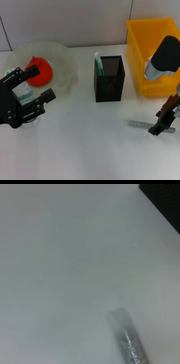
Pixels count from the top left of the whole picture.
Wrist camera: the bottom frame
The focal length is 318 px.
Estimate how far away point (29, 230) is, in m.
0.23
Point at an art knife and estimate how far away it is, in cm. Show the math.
Position in the image: (136, 362)
Endpoints: (124, 362), (146, 353)
Apparent size = √((146 − 124)² + (362 − 353)²) = 24 px
True size ≈ 1.5 cm
Depth = focal length × true size ÷ apparent size = 318 × 1.5 ÷ 24 = 19.9 cm
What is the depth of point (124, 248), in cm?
23.0
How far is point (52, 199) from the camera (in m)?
0.24
